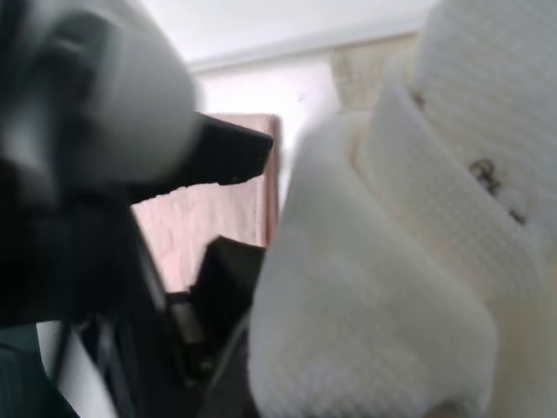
depth at the point at 372,70: 19.6 centimetres
distance from camera to the point at 196,212: 30.4 centimetres
the point at 173,227 distance from viewpoint: 33.0 centimetres
lens-to-point at 357,50 distance: 20.0 centimetres
depth of the point at 297,104: 23.0 centimetres
Euclidean distance the point at 357,50 to the point at 196,212: 14.3 centimetres
